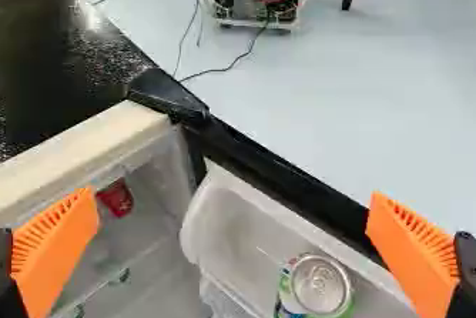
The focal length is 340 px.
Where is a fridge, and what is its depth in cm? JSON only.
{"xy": [224, 211], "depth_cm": 37.6}
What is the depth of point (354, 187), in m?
1.211
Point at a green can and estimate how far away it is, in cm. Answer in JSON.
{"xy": [312, 311], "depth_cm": 27.9}
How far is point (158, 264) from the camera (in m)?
0.814
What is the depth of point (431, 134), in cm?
135.6
